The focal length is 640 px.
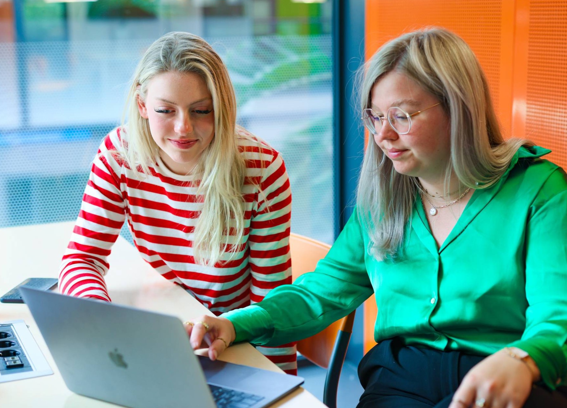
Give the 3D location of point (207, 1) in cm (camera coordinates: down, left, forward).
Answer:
(-93, 35, 293)

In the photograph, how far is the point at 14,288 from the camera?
1685 millimetres

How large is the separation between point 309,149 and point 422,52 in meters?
1.94

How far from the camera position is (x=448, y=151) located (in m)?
1.38

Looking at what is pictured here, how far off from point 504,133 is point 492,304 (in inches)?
17.0

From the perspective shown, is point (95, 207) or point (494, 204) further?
point (95, 207)

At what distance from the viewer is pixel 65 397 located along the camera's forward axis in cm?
114

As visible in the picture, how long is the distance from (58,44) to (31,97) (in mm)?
251

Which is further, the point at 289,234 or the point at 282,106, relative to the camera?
the point at 282,106

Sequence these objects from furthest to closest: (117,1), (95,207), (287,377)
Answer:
(117,1) → (95,207) → (287,377)

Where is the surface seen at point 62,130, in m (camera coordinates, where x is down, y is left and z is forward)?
(-0.32, 0.96, 2.81)

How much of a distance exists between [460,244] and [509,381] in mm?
430

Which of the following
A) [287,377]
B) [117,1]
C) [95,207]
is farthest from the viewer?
[117,1]

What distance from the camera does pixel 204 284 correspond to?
5.98ft

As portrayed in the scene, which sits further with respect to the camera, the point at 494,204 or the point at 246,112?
the point at 246,112

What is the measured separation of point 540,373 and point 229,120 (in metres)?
1.04

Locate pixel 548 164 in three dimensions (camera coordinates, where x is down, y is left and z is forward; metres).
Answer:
(-0.08, -0.56, 1.34)

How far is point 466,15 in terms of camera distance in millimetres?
2289

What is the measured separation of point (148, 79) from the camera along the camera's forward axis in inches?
68.0

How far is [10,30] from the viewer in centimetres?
264

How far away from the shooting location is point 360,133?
312cm

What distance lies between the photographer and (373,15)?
278 cm

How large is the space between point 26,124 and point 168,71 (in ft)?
4.36
